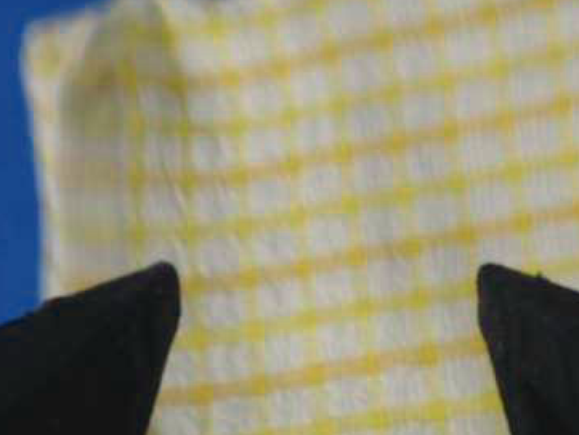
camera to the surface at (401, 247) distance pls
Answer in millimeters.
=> around 250 millimeters
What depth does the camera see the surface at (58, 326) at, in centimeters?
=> around 11.6 centimeters
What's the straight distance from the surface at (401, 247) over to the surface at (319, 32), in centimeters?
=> around 6.4 centimeters
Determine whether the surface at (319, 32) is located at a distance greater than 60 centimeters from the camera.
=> no
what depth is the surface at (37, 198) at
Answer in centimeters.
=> around 28.2 centimeters
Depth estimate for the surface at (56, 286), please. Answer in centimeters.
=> around 25.7 centimeters
